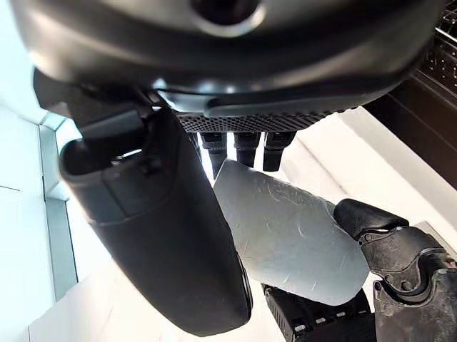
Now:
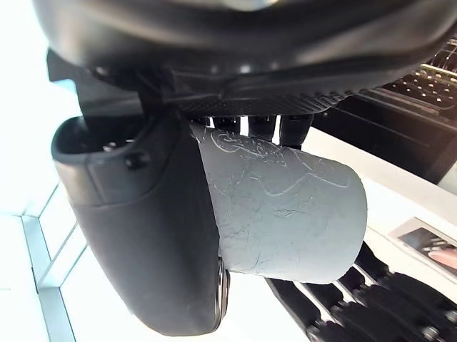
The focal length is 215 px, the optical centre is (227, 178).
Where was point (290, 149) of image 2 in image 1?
moved
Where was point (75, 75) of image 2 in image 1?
on the gripper
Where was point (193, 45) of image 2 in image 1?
moved
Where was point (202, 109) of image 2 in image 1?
on the gripper
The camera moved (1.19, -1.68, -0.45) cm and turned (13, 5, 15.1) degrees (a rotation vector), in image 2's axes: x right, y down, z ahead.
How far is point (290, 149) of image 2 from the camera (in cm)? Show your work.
Match in image 1: it moved, so can't triangulate
Depth ≈ 10.6 cm
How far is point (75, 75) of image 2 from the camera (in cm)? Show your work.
Match in image 1: it moves with the camera, so can't triangulate
Depth ≈ 4.8 cm
